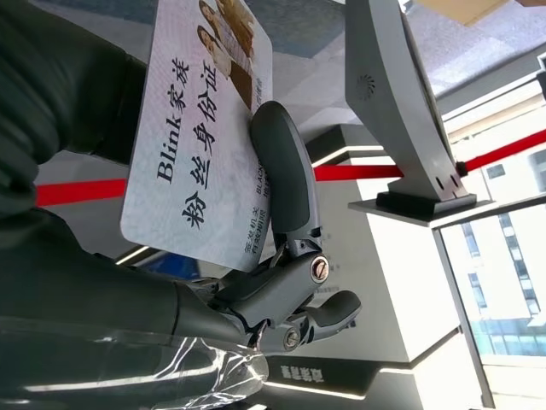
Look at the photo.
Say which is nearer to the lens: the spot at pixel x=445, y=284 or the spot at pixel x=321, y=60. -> The spot at pixel x=321, y=60.
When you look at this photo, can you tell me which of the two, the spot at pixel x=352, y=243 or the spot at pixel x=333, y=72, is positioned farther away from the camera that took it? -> The spot at pixel x=352, y=243.
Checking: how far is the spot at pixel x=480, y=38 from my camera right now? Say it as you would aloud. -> Two hundred thirty-seven centimetres.
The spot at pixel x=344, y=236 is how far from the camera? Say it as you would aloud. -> Three hundred thirty-five centimetres.
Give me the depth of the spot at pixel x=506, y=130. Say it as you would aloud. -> Three hundred thirty-three centimetres.
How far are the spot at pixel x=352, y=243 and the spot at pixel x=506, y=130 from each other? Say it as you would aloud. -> One hundred eighty-two centimetres.
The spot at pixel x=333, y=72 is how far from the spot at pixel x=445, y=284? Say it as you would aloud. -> Two hundred fifty-two centimetres.
